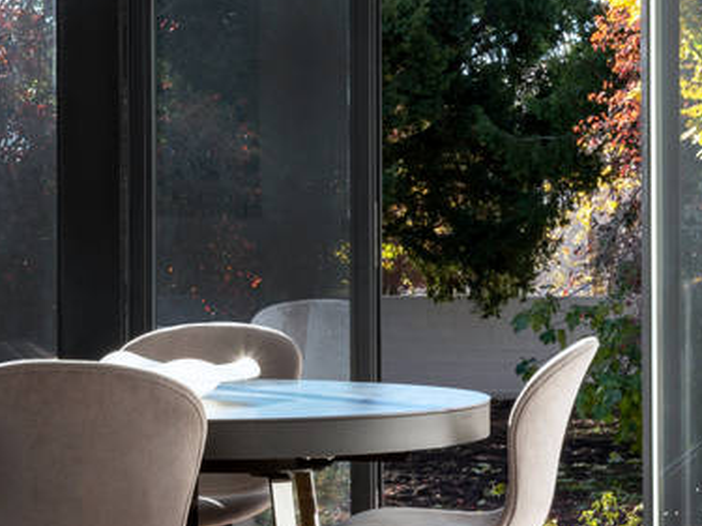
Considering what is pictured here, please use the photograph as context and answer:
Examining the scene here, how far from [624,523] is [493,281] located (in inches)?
41.6

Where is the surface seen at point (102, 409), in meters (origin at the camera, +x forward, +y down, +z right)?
(2.95, 0.27, -0.45)

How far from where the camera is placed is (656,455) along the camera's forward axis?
4.95 meters

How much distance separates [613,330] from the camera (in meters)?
5.51

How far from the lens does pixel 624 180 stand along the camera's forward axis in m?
6.09

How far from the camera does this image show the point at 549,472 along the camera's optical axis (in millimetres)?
3536

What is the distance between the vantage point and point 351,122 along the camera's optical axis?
5.17m

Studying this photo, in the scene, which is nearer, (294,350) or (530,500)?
(530,500)

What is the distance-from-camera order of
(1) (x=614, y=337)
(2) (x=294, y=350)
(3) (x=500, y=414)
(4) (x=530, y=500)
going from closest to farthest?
(4) (x=530, y=500)
(2) (x=294, y=350)
(1) (x=614, y=337)
(3) (x=500, y=414)

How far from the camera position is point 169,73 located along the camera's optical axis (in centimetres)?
527

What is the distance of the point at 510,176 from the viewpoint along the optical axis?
622 cm

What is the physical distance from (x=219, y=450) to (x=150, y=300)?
2.14 m

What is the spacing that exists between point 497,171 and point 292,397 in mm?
2669

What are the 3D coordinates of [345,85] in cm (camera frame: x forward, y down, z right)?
(518, -57, -2)

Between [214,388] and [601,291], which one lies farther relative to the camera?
[601,291]

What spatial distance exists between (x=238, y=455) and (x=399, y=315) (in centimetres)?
317

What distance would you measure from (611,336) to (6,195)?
2.08 m

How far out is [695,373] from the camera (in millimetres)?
4846

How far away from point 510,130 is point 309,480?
2.74 meters

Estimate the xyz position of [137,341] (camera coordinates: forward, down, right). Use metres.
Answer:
(4.42, 0.21, -0.58)

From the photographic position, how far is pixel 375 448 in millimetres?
3264

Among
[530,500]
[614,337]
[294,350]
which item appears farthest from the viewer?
[614,337]

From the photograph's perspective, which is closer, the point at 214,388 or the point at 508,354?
the point at 214,388
